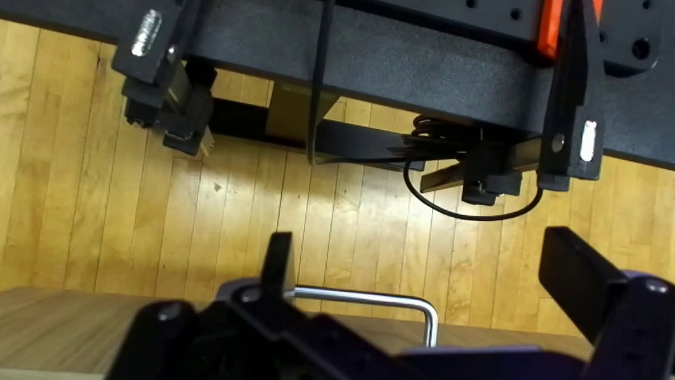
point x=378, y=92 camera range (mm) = 247
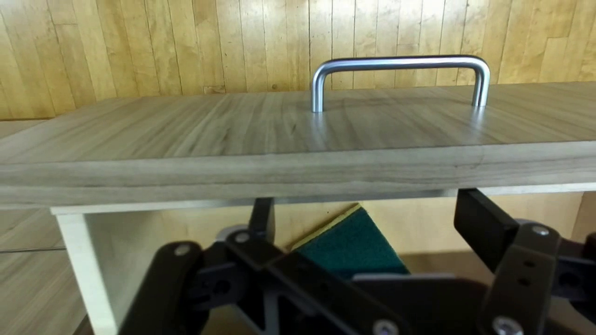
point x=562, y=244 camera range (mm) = 113
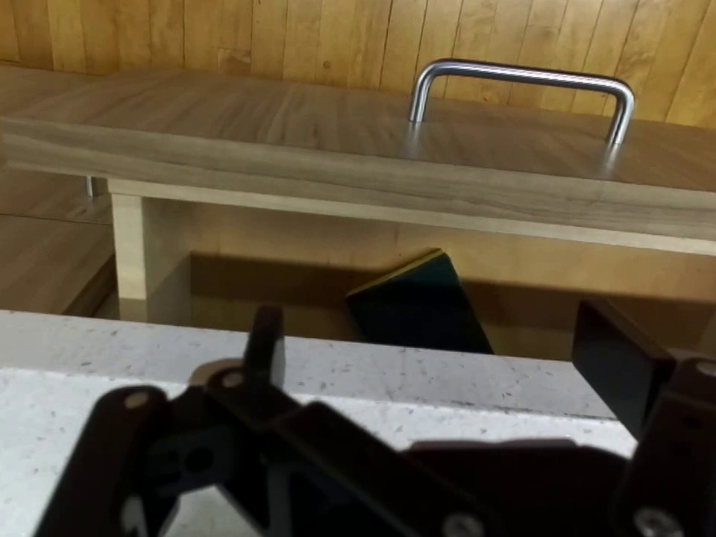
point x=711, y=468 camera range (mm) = 81
